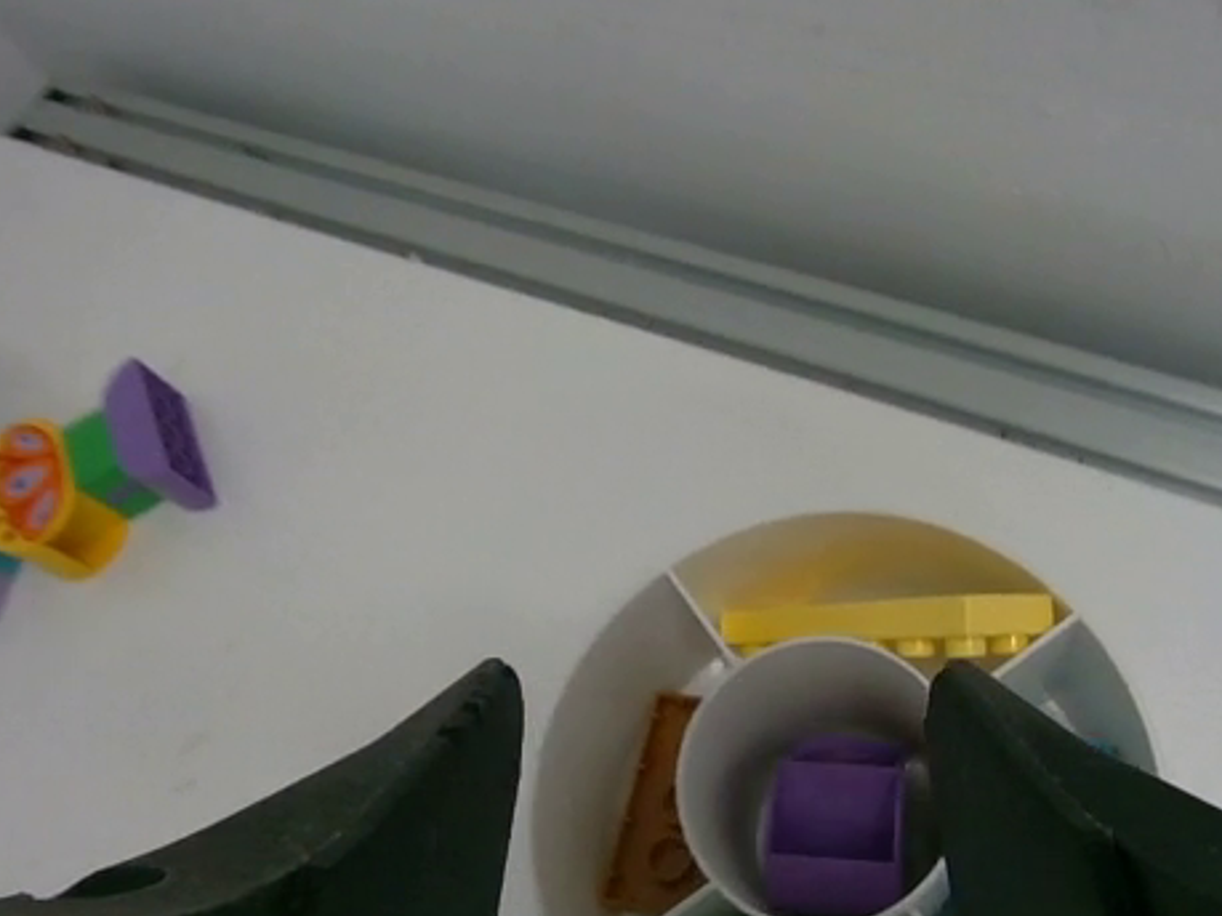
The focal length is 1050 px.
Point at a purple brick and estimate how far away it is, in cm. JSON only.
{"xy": [147, 414], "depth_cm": 41.2}
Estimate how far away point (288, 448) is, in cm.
43.3
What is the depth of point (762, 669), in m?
0.23
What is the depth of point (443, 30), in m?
0.44
